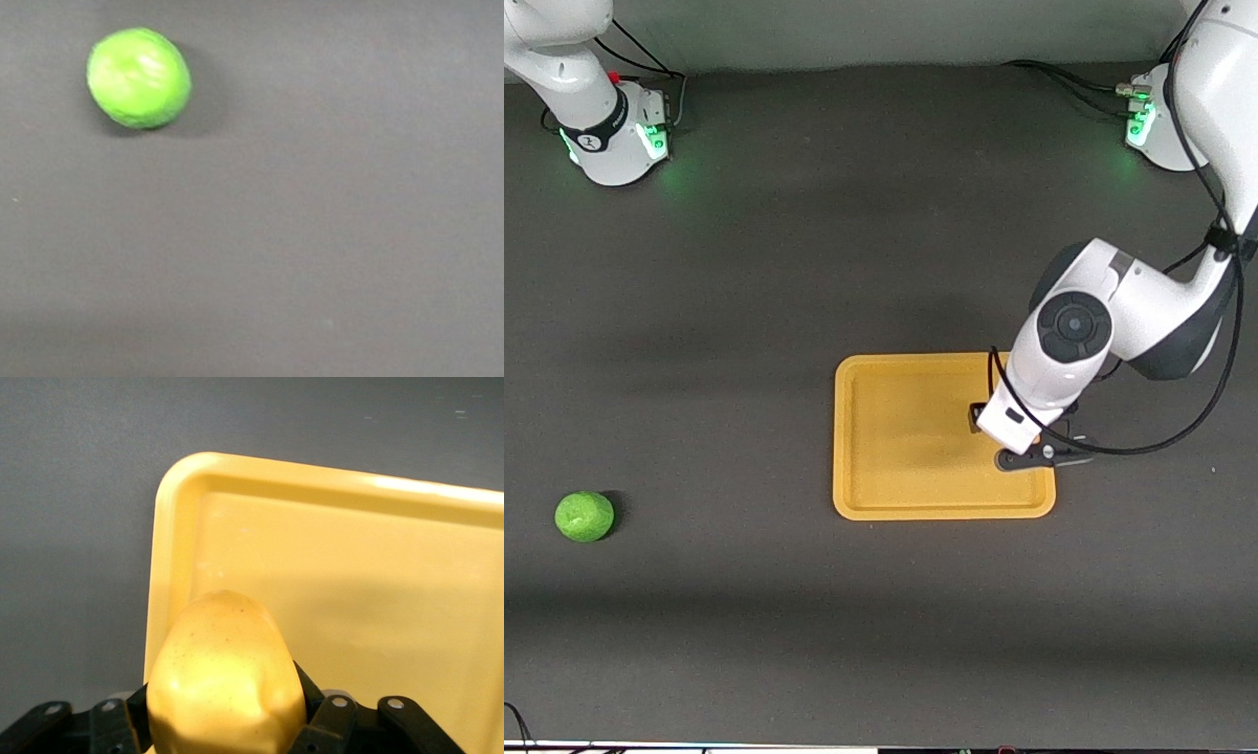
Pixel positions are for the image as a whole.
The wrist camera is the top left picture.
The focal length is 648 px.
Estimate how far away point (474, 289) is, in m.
0.558
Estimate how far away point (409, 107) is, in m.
0.528
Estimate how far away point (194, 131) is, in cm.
53.3
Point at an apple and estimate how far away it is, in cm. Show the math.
Location: (139, 79)
Edge pixels: (115, 31), (162, 126)
Span in pixels = sqrt((162 - 115)^2 + (126 - 31)^2) = 106 px
True span ≈ 7.5 cm
Depth = focal length * true span / span in pixels = 648 * 7.5 / 106 = 45.8 cm
